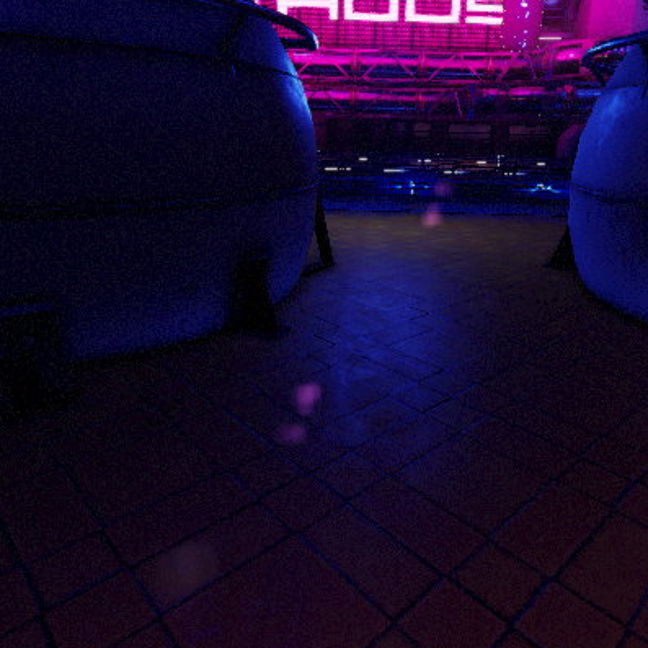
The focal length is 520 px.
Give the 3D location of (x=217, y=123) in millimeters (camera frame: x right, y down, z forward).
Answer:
(-1135, -2215, 5758)

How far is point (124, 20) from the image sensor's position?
17.1ft

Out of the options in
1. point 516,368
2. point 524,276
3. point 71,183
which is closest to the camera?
point 71,183

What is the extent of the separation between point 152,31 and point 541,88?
101ft

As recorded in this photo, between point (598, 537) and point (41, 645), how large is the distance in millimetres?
3228

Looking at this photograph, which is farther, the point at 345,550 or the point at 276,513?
the point at 276,513

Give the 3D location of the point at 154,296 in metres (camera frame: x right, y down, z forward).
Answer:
(-1.81, -0.32, 5.91)

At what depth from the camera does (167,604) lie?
10.0 feet

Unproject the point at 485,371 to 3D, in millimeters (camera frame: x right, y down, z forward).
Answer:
(1804, 512, 5648)

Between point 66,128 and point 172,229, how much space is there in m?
1.31

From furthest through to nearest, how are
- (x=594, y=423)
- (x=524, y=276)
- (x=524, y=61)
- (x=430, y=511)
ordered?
(x=524, y=61) → (x=524, y=276) → (x=594, y=423) → (x=430, y=511)

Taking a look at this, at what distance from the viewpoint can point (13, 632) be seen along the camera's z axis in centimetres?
296

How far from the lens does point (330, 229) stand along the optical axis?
1371 centimetres

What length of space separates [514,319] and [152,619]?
579 cm

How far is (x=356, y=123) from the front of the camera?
42.6 m

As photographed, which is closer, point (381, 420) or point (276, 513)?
point (276, 513)

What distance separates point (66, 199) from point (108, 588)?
11.4 ft

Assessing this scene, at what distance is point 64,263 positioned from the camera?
17.4 feet

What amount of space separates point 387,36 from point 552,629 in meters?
42.7

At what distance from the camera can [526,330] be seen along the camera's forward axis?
677 centimetres

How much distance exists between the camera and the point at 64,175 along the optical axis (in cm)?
505

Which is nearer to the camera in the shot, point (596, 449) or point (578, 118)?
point (596, 449)

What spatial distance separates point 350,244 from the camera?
1197 cm
